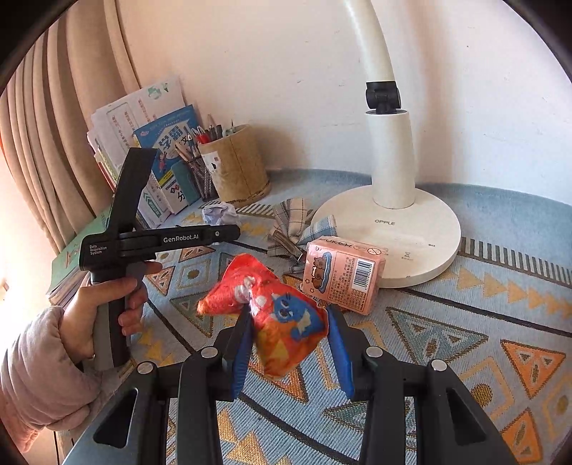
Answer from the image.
Question: I want the one farther from the camera, the white desk lamp at 389,222 or the red-orange snack packet at 275,315.
Answer: The white desk lamp

Question: I want the one farther from the camera, the pink carton at 343,275 or point 224,106.
Answer: Point 224,106

Question: I want the one farther from the camera, point 197,155 or point 283,126.
Answer: Point 197,155

Question: I want the one farther from the camera, point 441,319 or point 395,147.
Answer: Point 395,147

Question: I want the one farther from the camera, point 331,358 or point 239,94.
Answer: Point 239,94

Question: So how far is the red-orange snack packet at 275,315 from the pink carton at 343,275? [inches] Roughly is fine. Spell it out.
Answer: Three inches

